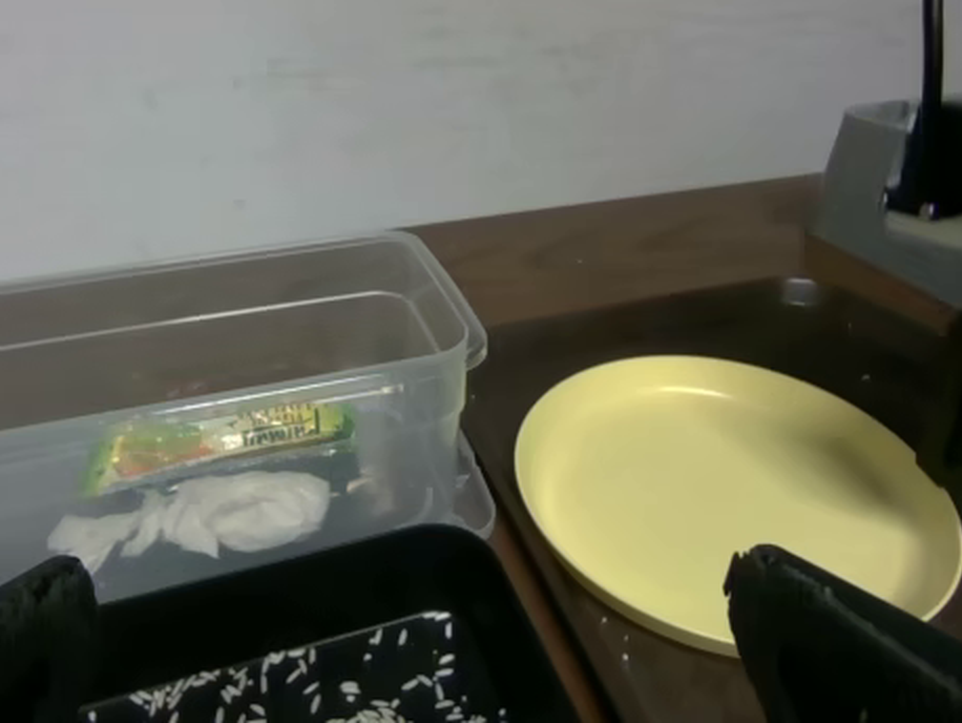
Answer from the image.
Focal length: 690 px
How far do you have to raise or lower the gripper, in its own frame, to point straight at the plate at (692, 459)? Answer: Down: 13.0 centimeters
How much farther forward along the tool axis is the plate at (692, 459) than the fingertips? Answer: 21.2 centimeters
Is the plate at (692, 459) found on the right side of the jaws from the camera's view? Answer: Yes
